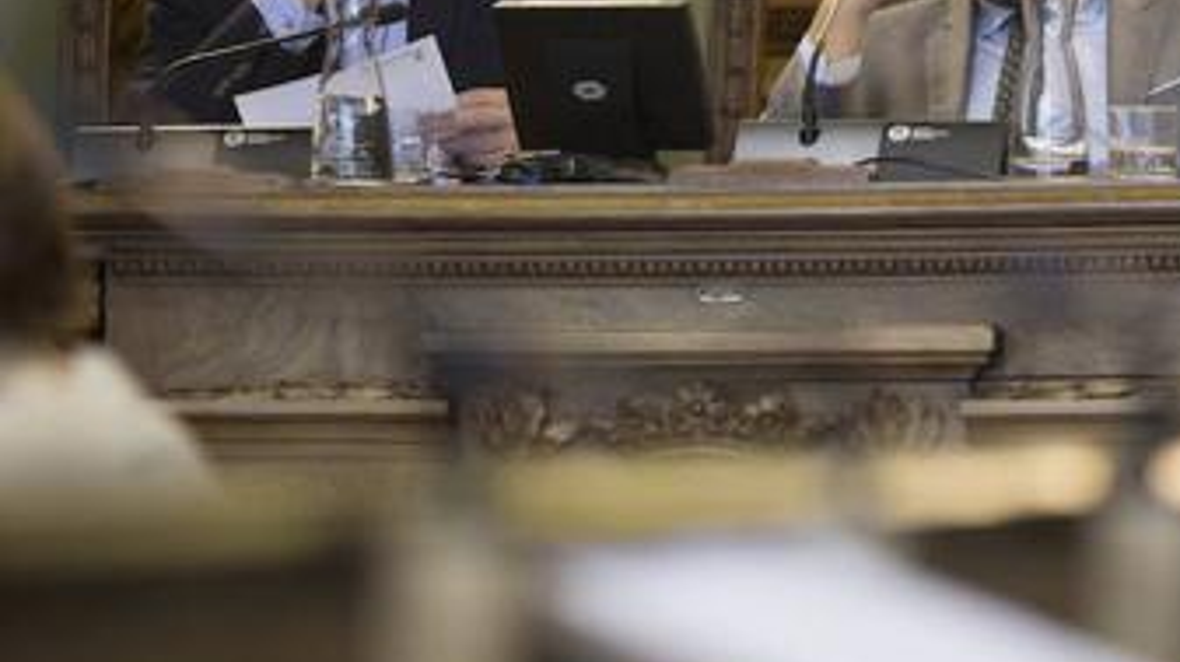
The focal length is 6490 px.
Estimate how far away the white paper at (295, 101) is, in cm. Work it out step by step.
Edge pixels: (244, 126), (445, 64)
Real size across the view ≈ 23.2 cm
Size in the image = √((445 − 244)² + (126 − 64)²) = 210 px
Distance from the camera = focal length × real size ÷ size in the image = 6490 × 23.2 ÷ 210 = 717.0 cm
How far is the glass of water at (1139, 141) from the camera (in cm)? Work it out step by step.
Edge pixels: (1143, 103), (1143, 178)
Real size across the view ≈ 7.7 cm
Size in the image = 178 − 103 = 75 px
Distance from the camera = focal length × real size ÷ size in the image = 6490 × 7.7 ÷ 75 = 666.3 cm
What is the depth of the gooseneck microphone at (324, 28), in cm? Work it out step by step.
Edge pixels: (163, 67), (407, 7)
Real size across the view ≈ 27.2 cm
Size in the image = √((407 − 163)² + (67 − 7)²) = 251 px
Distance from the camera = focal length × real size ÷ size in the image = 6490 × 27.2 ÷ 251 = 703.3 cm
